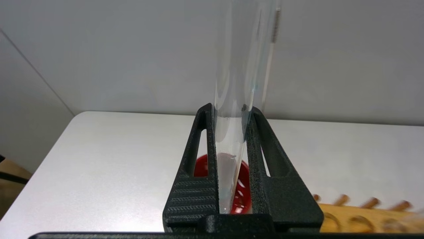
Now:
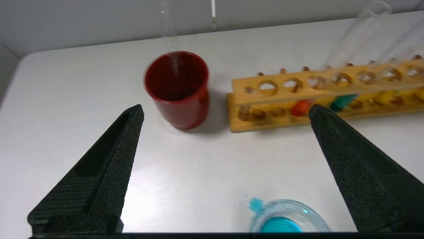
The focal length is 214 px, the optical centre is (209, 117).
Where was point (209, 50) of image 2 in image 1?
hidden
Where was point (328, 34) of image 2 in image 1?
[392, 140]
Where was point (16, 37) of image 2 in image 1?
[75, 98]
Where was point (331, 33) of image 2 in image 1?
[395, 140]
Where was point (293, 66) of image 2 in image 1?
[349, 175]
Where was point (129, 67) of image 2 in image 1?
[168, 143]
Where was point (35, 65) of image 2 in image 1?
[82, 124]
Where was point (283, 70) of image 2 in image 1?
[344, 198]
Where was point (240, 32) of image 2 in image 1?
[288, 123]
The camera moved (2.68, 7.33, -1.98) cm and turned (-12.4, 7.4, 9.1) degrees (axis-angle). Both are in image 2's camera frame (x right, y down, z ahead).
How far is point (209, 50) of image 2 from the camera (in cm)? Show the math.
In image 1: hidden, so can't triangulate
Depth by eye ≈ 40.4 cm
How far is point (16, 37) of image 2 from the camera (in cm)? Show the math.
In image 1: (75, 98)
Lens distortion: small
Corrected for the turn = (75, 98) rotated by (12.4, -7.4, -9.1) degrees = (22, 73)
Disparity in y = 73 - 37 = 36 px
Pixels from centre = 73 - 117 = -44 px
Depth = (focal length * move down - pixels from centre * move ahead) / disparity = (214 * 7.33 - (-44) * (-1.98)) / 36 = (1568.62 - 87.12) / 36 = 1481.5 / 36 = 41.2 cm
